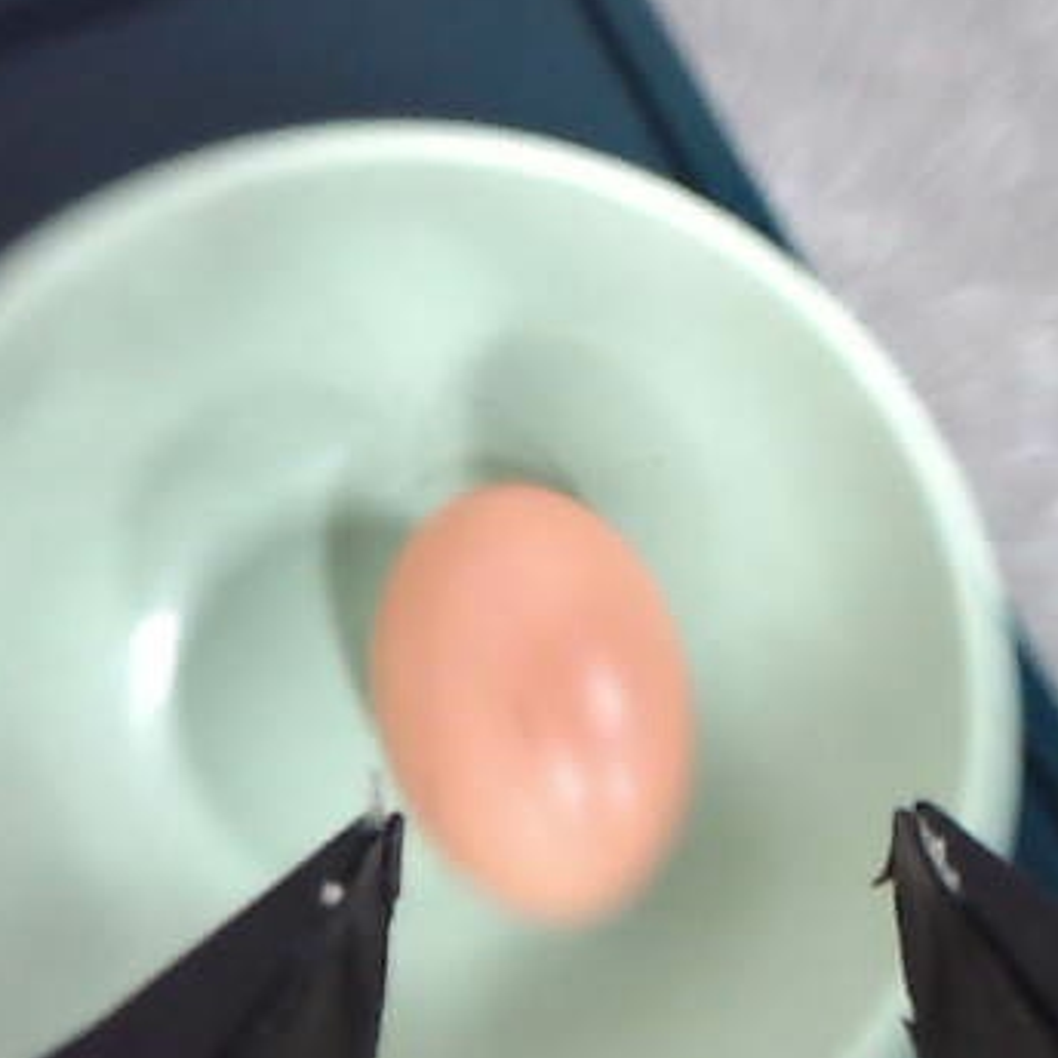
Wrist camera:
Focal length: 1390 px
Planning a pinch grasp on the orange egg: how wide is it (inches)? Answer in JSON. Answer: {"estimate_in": 1.8}
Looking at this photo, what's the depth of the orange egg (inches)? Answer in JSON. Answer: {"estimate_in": 7.7}
